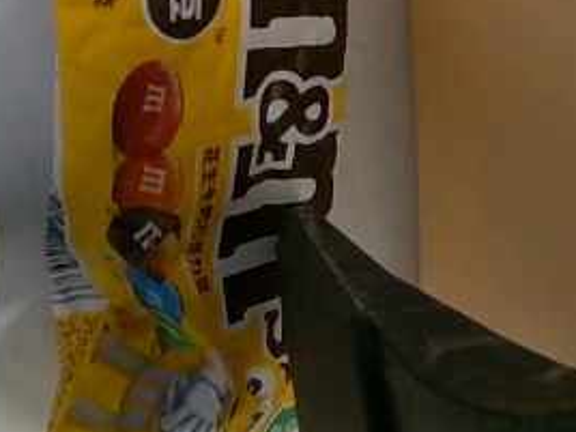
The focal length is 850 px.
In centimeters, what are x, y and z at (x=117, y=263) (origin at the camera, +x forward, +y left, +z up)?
(12.8, 2.6, -0.7)

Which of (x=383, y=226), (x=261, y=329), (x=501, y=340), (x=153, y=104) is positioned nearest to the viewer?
(x=501, y=340)

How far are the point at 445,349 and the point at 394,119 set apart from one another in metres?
0.095

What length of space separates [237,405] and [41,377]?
0.146 feet

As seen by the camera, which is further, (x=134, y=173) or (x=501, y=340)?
(x=134, y=173)

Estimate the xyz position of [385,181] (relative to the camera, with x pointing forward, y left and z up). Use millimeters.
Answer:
(183, -20, 8)

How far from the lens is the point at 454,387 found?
0.075 meters

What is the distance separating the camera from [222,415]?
0.144m

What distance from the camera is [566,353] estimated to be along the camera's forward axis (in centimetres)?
15.3

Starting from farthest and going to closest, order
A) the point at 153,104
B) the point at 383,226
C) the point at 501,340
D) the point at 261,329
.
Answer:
the point at 383,226 > the point at 261,329 > the point at 153,104 > the point at 501,340

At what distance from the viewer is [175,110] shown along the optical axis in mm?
123

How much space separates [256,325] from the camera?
14.5 centimetres

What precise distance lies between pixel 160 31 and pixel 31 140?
0.131ft

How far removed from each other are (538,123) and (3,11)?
89 millimetres

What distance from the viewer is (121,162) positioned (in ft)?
0.402

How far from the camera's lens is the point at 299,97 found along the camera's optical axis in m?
0.135

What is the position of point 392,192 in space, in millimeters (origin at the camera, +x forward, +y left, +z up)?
(185, -22, 5)

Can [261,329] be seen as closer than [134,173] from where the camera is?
No

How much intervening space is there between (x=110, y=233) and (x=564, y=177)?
0.072 meters

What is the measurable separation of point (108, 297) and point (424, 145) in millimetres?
77

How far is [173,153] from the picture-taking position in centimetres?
12.5

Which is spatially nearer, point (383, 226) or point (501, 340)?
point (501, 340)

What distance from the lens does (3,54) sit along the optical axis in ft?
0.442
